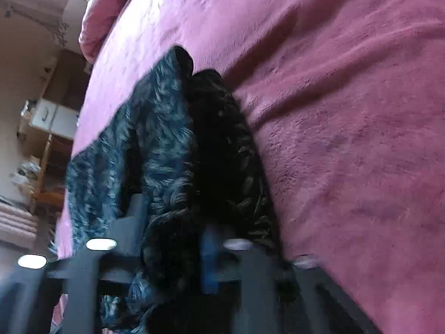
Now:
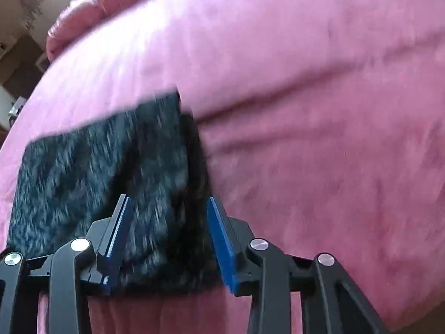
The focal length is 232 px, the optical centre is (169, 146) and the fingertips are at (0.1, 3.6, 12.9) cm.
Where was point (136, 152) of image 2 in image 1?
[137, 149]
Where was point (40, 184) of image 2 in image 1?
[78, 207]
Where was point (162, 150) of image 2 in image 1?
[164, 136]
